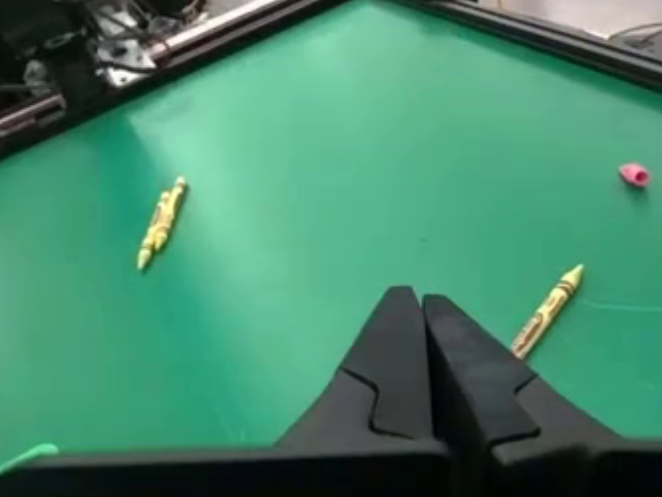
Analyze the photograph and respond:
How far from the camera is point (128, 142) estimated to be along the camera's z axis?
2.256 ft

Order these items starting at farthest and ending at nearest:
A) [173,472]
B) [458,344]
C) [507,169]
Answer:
[507,169] > [458,344] > [173,472]

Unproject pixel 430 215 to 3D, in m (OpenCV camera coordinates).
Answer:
(0.068, -0.023, 0.438)

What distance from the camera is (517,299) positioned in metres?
0.35

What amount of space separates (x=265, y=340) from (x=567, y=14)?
271.6 cm

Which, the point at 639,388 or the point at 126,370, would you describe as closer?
the point at 639,388

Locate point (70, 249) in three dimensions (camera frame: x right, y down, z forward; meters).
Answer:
(-0.216, 0.000, 0.549)

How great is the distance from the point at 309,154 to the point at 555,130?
205 millimetres

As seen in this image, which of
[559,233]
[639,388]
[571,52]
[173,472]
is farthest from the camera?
[571,52]

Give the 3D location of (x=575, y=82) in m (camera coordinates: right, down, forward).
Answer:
(0.201, -0.136, 0.514)

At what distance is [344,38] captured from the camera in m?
0.74

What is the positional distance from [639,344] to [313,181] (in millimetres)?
285

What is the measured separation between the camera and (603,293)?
13.33 inches

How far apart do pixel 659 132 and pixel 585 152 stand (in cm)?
5.2

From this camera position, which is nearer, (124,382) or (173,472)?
(173,472)

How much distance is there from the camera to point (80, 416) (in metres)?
0.39

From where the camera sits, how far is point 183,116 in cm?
69.7

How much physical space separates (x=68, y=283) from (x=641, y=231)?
0.41 meters

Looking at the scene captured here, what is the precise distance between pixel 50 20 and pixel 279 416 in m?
0.54

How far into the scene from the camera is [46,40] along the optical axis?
2.281 feet

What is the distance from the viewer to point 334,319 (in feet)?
1.27

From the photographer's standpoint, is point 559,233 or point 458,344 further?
point 559,233

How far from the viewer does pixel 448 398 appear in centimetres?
8.2
